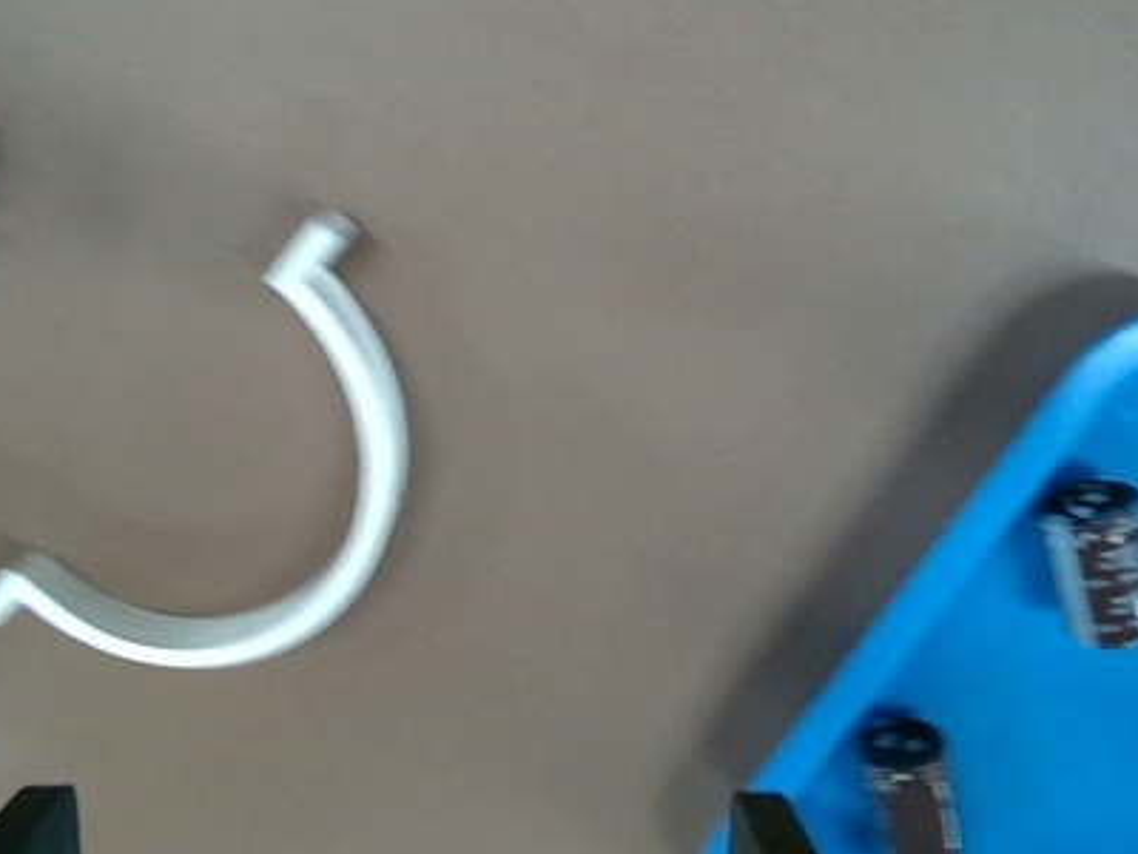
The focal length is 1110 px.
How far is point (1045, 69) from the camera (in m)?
0.32
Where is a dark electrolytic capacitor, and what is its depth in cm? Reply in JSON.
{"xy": [1099, 542], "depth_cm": 33.2}
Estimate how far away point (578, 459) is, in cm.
37.5
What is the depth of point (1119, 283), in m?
0.34
